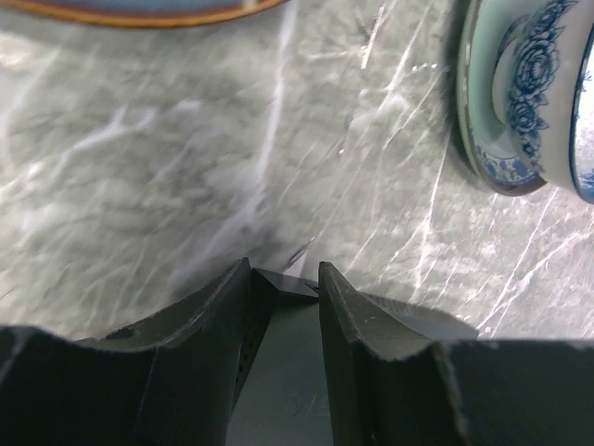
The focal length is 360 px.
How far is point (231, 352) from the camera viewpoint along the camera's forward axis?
0.118 meters

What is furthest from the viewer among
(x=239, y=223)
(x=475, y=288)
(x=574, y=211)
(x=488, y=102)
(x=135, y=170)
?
(x=574, y=211)

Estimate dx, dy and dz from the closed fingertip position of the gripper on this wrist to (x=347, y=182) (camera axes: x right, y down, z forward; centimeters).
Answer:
(3.0, -3.8, 2.0)

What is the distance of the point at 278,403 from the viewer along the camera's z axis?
152 mm

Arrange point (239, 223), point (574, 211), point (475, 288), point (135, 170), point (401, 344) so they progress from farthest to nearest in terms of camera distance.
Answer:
point (574, 211), point (475, 288), point (239, 223), point (135, 170), point (401, 344)

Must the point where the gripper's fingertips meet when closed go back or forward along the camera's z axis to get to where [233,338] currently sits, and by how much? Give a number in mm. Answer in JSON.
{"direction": "back", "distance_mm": 28}

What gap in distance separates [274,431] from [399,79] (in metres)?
0.168

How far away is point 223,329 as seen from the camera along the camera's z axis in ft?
0.340

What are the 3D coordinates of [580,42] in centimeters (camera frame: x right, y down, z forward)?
(10.8, -6.9, 13.7)

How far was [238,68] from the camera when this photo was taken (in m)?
0.129

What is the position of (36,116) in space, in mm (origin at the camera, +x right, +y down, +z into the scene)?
(-74, -31, 103)

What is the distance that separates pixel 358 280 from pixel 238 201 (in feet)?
0.274

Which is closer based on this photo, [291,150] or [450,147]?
[291,150]

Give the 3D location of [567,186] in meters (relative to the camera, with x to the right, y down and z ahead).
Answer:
(0.127, -0.018, 0.168)

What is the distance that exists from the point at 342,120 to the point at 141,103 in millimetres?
82

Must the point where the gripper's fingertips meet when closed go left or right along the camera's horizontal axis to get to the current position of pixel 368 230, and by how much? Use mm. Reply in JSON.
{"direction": "right", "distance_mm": 43}

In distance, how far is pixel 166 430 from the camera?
0.067 meters

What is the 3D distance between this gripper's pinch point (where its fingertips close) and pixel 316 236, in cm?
2.8

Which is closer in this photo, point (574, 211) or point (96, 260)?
point (96, 260)

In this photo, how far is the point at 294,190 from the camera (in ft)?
0.511

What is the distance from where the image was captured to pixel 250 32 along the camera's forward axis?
127mm

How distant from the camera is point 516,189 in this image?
0.219 m

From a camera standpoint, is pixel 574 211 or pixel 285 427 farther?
pixel 574 211

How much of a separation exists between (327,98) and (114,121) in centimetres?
8.2

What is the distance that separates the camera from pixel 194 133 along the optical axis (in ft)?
0.417

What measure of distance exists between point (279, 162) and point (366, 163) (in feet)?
0.153

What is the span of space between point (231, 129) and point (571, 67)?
0.133 meters
